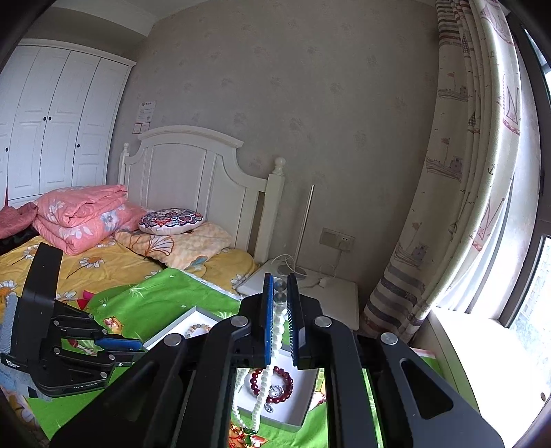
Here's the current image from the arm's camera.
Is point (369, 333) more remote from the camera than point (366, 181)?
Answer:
no
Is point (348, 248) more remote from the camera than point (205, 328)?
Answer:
yes
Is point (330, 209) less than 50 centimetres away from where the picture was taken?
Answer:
no
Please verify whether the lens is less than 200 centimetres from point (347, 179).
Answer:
yes
